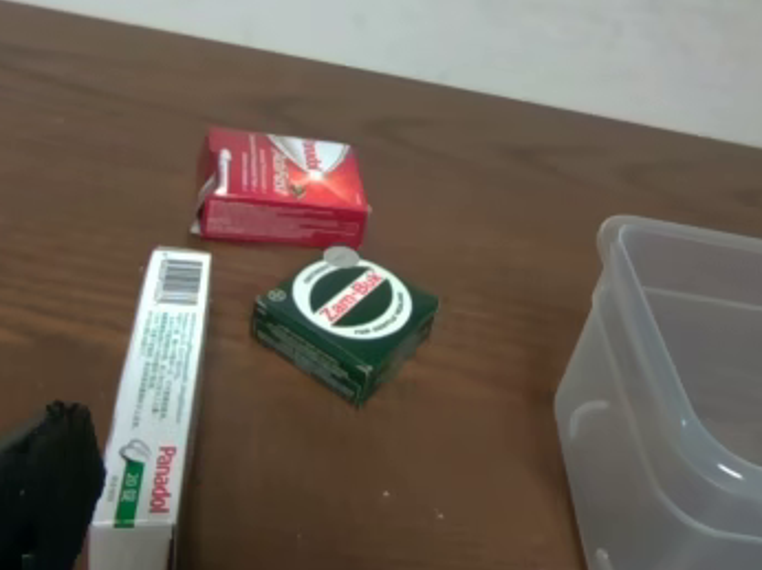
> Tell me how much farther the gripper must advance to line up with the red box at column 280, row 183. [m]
0.275 metres
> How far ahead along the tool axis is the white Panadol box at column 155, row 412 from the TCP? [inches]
3.9 inches
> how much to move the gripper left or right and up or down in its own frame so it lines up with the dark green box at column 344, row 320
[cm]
Left 3.4 centimetres, then down 12.3 centimetres
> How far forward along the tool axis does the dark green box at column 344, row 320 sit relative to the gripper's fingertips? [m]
0.189 metres
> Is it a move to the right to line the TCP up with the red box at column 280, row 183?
No
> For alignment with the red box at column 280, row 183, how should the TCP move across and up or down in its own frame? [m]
Left 0.076 metres, then down 0.097 metres
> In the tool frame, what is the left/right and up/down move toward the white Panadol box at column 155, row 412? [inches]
Left 3.3 inches, then down 3.6 inches
